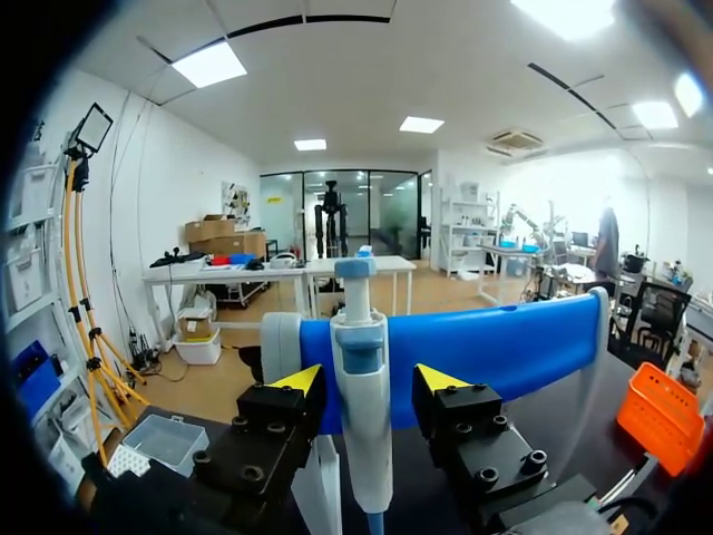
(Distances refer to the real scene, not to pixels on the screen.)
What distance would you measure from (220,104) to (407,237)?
5027mm

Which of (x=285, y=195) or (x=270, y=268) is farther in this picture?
(x=285, y=195)

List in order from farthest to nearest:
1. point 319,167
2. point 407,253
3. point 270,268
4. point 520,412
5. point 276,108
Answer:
point 407,253, point 319,167, point 276,108, point 270,268, point 520,412

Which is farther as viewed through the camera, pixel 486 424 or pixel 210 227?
pixel 210 227

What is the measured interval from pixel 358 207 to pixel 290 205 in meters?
1.682

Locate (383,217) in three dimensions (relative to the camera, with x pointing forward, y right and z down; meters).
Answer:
(5.717, 0.393, -1.509)

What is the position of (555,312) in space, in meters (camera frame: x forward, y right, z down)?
(0.139, 0.144, 0.026)

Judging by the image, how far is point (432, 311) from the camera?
275.9 cm

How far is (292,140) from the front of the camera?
3721mm

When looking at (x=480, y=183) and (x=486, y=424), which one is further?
(x=480, y=183)

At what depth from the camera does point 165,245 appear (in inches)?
77.39

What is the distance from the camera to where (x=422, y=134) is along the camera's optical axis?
3.478 m

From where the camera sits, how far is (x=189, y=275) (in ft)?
4.663

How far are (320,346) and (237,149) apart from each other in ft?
16.424

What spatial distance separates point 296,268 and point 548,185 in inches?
191.52

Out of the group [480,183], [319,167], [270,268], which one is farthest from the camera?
[319,167]

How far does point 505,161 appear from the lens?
4064 mm

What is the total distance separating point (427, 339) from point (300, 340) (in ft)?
0.223

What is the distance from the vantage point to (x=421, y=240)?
5.816 meters

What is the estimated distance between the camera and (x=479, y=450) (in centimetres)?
4.8

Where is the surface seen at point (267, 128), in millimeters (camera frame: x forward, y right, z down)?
(2946, -1581, -2377)

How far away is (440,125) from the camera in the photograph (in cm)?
297.5

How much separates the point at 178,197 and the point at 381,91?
278.7 cm
